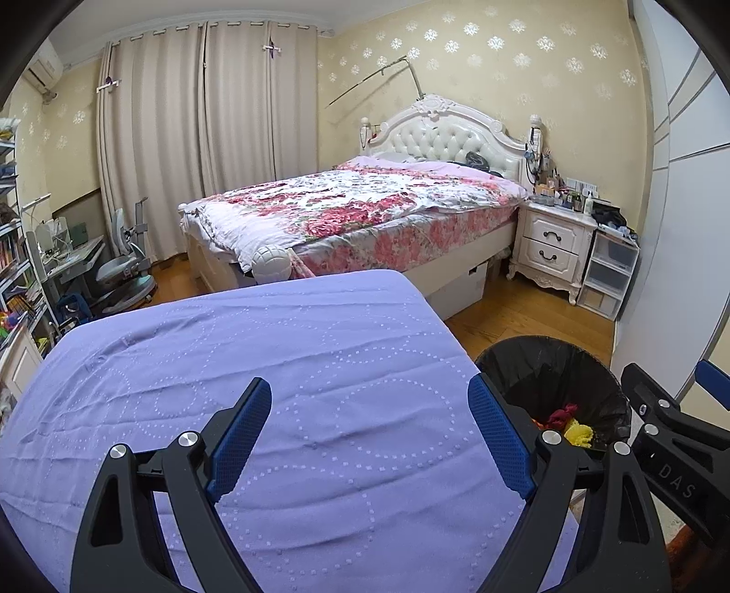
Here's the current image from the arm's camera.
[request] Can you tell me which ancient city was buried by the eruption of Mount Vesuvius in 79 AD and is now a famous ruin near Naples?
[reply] That city was Pompeii.
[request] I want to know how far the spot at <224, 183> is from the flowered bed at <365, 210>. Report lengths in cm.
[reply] Roughly 232.0 cm.
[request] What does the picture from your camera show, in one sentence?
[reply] It shows my open gripper above a purple-covered surface in a bedroom, with a floral bed behind it and a black-lined bin to the right.
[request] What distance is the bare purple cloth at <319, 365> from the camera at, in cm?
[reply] Its depth is about 28.7 cm.
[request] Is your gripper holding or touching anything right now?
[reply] No, my gripper's jaws are open and nothing is held between them.
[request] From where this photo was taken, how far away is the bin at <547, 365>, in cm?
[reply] Looks like 39.7 cm.
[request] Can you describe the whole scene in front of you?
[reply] I'm looking at a bedroom with patterned yellowish walls, long beige curtains and a bed with a tufted white headboard and floral bedding. A surface covered with a purple cloth fills the foreground, with a black-lined bin to its right. A white nightstand stands beside the bed, and there are shelves, a desk and a chair on the left.
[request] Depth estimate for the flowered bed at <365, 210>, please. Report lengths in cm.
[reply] Estimated at 84.1 cm.
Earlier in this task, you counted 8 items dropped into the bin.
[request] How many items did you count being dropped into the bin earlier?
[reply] I counted 8 items.
